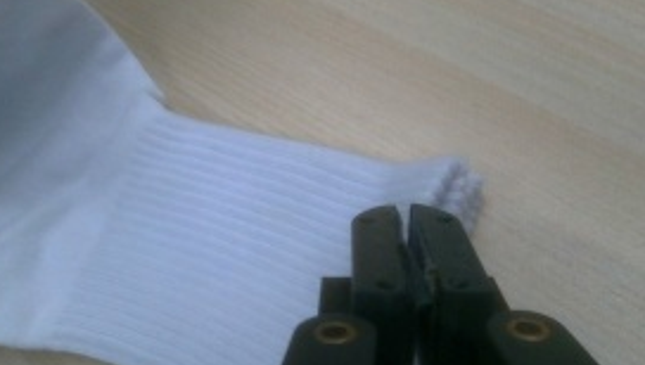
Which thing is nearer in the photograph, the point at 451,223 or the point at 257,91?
the point at 451,223

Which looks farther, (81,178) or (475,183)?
(81,178)

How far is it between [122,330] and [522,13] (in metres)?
0.141

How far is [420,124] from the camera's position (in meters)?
0.143

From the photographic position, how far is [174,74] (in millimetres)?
176

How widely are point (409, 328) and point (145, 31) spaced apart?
154 mm

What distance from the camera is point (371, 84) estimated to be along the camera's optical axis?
0.501 ft

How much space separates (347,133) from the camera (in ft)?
0.488

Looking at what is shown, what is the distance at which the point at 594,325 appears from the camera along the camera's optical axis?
112 millimetres

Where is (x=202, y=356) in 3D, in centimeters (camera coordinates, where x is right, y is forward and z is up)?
(-2.8, 12.2, -4.2)

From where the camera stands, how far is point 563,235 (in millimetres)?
121

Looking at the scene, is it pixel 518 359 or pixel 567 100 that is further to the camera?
pixel 567 100

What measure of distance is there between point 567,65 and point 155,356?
0.433 feet

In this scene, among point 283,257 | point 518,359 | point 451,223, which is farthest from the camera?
point 283,257

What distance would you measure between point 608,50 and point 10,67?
165 mm

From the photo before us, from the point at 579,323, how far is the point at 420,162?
55mm

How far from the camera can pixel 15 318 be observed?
14.9cm

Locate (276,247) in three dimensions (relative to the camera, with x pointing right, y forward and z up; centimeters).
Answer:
(-1.1, 12.2, -1.6)

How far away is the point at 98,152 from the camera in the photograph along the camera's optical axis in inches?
6.13

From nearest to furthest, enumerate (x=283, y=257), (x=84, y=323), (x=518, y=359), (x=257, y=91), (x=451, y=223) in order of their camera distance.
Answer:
(x=518, y=359), (x=451, y=223), (x=283, y=257), (x=84, y=323), (x=257, y=91)

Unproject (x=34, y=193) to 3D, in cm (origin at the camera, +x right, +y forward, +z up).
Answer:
(-8.6, 15.9, -0.3)

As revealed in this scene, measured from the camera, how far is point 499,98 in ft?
0.456

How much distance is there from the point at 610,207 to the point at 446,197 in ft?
0.136
